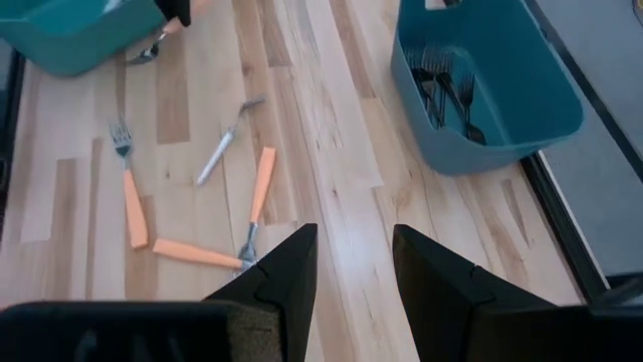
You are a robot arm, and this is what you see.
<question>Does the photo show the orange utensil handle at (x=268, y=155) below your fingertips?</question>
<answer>No</answer>
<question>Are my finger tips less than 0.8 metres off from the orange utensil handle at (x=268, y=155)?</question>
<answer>Yes</answer>
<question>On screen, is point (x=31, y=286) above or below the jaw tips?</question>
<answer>Below</answer>
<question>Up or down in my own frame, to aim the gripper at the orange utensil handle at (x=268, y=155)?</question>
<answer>Down</answer>
